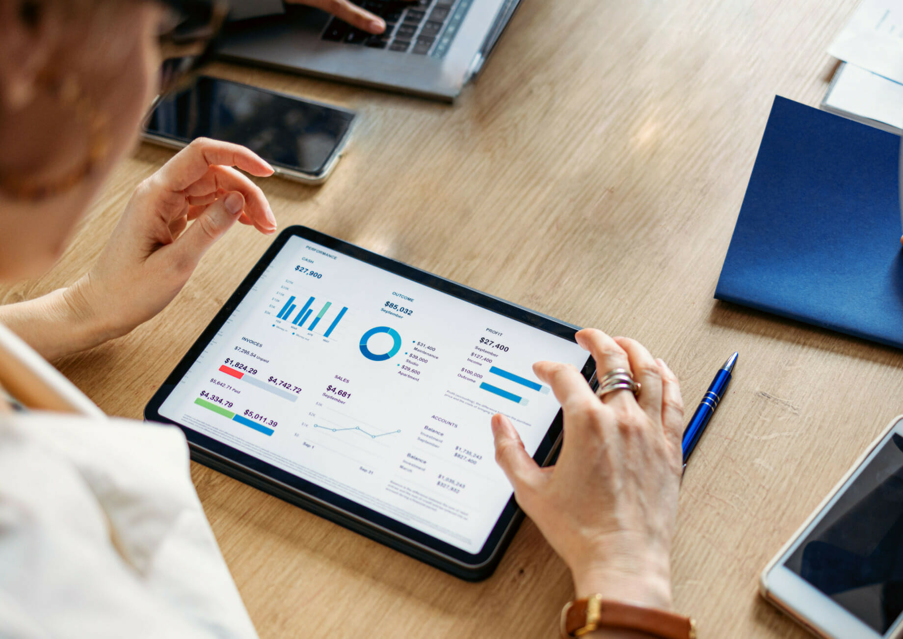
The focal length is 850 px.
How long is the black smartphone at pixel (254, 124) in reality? ~5.9 in
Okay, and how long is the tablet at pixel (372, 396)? ~8.7 in
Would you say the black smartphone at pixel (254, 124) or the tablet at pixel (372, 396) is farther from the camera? the black smartphone
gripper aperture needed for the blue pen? ~0.4 in
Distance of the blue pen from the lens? ~19.4 in
